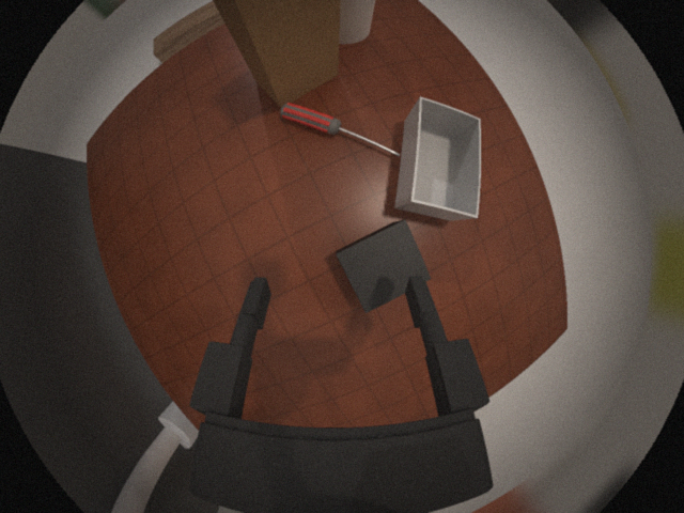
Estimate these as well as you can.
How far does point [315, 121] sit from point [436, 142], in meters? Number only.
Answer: 0.15
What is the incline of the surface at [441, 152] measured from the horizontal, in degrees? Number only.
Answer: 0
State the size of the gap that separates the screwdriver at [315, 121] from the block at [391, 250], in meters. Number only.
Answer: 0.07
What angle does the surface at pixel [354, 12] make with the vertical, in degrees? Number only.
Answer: 0
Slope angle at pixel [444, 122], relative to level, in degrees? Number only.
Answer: 90
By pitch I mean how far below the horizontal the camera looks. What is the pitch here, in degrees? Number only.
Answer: 84
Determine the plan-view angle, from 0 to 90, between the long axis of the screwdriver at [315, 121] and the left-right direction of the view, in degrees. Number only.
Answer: 24
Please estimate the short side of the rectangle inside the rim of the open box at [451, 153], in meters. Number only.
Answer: 0.07
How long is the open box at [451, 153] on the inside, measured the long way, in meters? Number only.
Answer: 0.11
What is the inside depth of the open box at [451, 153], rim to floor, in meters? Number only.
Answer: 0.06
